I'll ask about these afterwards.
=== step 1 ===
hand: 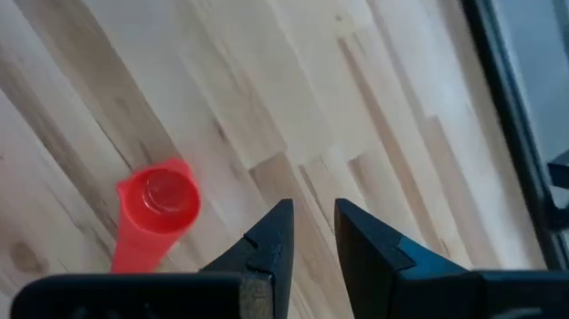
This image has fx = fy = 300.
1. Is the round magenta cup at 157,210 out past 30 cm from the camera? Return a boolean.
false
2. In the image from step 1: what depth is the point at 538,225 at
36.3 cm
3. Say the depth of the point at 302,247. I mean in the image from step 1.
30.4 cm
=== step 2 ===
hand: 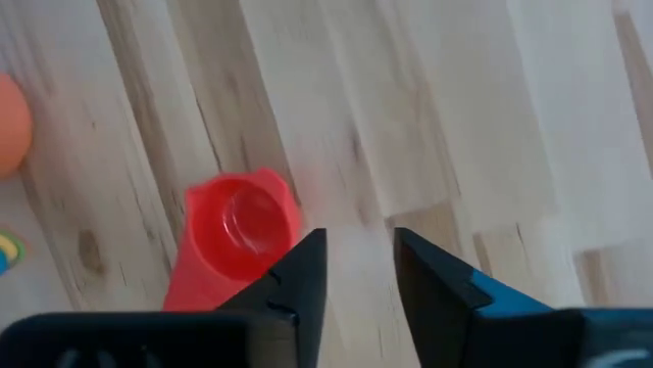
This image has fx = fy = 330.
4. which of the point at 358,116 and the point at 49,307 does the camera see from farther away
the point at 49,307
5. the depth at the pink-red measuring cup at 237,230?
19.5 cm
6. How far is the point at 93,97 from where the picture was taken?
21.2 cm
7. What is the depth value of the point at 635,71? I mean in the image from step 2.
16.0 cm
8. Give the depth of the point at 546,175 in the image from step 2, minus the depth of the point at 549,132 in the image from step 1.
-129.3 cm
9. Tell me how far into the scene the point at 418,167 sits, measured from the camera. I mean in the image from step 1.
32.0 cm
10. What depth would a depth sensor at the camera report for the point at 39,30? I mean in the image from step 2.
21.3 cm
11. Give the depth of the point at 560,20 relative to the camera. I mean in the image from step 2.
16.3 cm
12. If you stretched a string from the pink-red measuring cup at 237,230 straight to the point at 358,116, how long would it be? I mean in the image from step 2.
9.7 cm
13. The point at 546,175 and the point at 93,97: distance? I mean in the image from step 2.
27.5 cm
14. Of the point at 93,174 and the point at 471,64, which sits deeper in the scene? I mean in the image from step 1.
the point at 471,64
